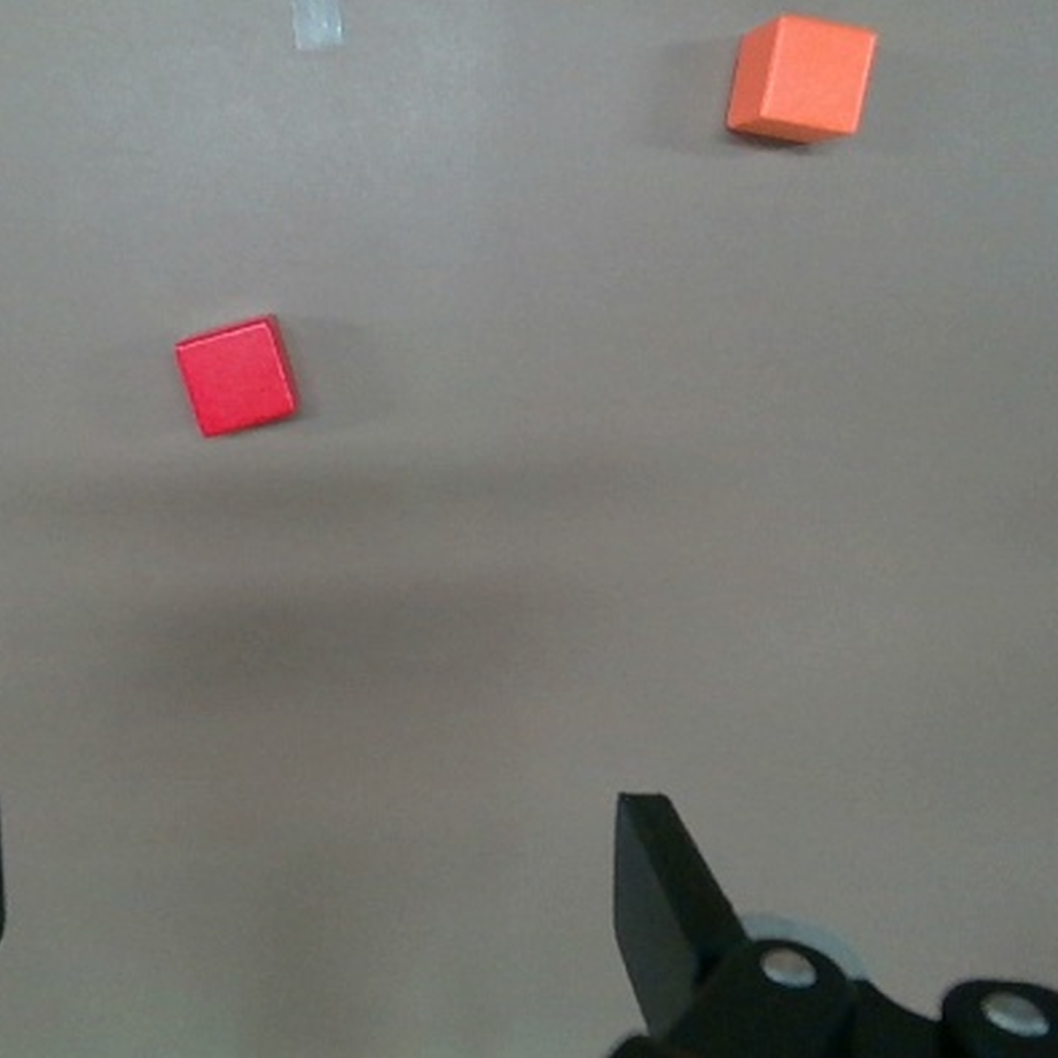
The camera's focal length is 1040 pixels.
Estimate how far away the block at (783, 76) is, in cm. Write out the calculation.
Actual size ~ 6.3 cm
Edge pixels: (736, 67), (865, 92)
Size in the image = sqrt((865 - 736)**2 + (92 - 67)**2) = 131 px
Depth = focal length * actual size / size in the image = 1040 * 6.3 / 131 = 50.0 cm
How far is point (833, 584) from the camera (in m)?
0.594
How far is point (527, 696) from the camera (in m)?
0.599
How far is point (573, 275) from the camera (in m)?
0.556
